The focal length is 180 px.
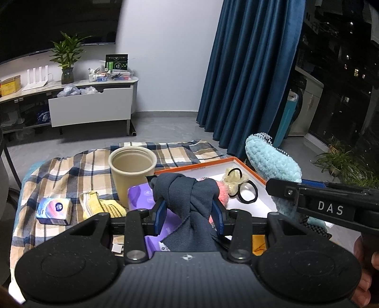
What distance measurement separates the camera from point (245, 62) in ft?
3.474

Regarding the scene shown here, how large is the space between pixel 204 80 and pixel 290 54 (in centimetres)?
107.3

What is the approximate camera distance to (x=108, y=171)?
410mm

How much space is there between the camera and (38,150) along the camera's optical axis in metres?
0.985

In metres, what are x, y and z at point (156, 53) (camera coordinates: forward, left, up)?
(1.362, 0.303, 0.972)

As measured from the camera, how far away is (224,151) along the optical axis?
1.402 metres

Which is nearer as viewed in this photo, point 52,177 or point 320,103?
point 52,177

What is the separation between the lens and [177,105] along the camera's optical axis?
5.860 ft

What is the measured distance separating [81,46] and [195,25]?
1.022 m

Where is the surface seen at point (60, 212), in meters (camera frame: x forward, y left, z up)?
(0.253, 0.238, -0.095)

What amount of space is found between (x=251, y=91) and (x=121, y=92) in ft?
2.826

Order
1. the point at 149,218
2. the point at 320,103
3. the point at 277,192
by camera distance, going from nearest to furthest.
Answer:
the point at 149,218 → the point at 277,192 → the point at 320,103

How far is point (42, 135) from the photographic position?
113.1 cm

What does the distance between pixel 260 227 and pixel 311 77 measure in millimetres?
2356

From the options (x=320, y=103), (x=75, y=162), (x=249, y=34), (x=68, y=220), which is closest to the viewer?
(x=68, y=220)

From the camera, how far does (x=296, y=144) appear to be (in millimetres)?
1971

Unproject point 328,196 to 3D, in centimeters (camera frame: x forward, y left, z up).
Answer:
(8.6, -9.0, -2.3)

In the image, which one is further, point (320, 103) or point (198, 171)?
point (320, 103)

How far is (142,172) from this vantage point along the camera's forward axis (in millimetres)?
276

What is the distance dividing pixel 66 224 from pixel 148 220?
10.55 inches

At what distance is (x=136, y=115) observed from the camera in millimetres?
1668

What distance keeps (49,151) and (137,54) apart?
1.090 meters

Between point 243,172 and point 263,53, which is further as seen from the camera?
point 263,53
